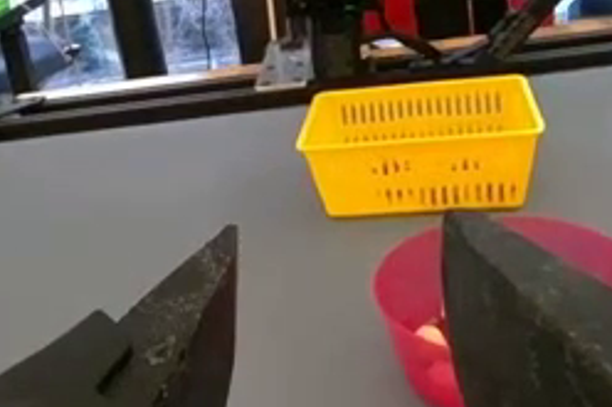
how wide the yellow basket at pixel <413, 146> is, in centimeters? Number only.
14
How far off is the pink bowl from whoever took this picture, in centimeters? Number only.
40
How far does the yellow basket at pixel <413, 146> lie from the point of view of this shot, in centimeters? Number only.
50
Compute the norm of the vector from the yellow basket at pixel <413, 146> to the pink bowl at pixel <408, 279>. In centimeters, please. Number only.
12
